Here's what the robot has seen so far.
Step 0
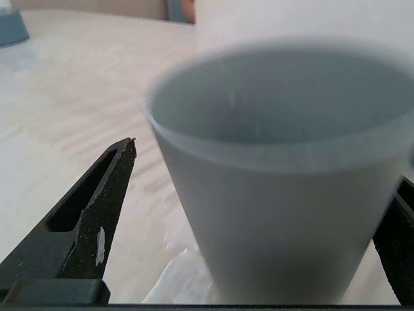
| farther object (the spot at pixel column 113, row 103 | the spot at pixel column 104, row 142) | The spot at pixel column 113, row 103 |
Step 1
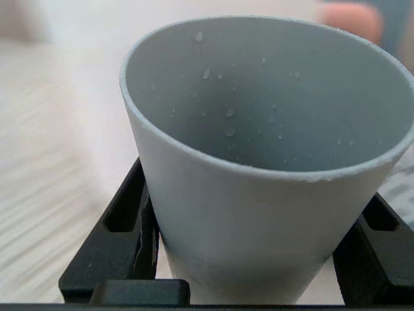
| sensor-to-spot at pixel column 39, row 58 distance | 67.6 cm |
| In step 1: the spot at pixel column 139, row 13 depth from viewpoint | 15.0 cm |
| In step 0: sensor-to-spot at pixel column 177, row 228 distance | 19.5 cm |
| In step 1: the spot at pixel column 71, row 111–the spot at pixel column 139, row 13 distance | 35.7 cm |
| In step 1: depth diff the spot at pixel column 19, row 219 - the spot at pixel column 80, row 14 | 12.1 cm |
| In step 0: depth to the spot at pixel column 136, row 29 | 64.1 cm |
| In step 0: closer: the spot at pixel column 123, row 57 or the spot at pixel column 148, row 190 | The spot at pixel column 148, row 190 |
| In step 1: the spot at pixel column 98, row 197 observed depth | 30.2 cm |
